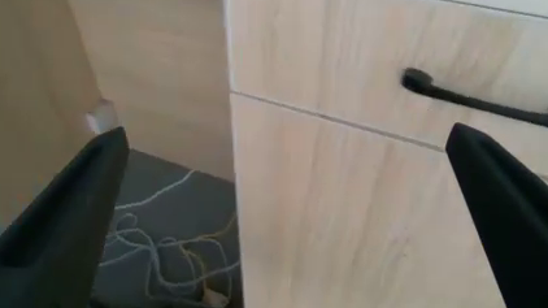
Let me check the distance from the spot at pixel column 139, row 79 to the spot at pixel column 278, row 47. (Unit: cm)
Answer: 91.6
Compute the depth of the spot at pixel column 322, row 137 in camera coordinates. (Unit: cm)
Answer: 42.2
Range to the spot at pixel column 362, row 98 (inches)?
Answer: 14.5
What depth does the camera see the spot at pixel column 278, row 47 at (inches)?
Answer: 14.3
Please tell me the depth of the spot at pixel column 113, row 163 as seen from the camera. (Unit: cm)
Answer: 10.9
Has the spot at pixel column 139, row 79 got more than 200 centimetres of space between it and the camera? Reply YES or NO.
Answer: NO
